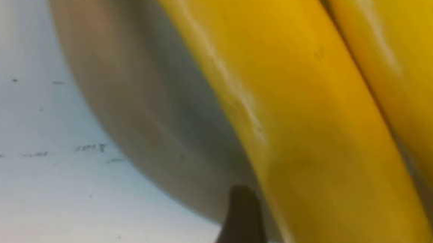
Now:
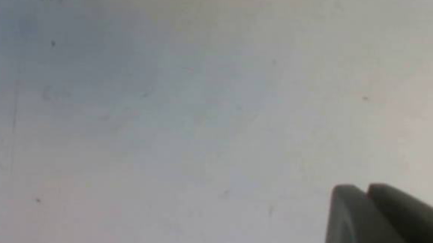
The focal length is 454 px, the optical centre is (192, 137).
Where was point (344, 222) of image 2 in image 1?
on the gripper
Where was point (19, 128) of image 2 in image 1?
out of view
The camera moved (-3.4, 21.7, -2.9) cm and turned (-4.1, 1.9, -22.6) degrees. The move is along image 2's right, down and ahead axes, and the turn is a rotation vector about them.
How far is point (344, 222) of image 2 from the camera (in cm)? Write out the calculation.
Match in image 1: it moves with the camera, so can't triangulate
Estimated depth ≈ 10.4 cm
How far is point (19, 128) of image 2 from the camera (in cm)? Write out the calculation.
Match in image 1: out of view, so can't triangulate
Estimated depth ≈ 26.7 cm
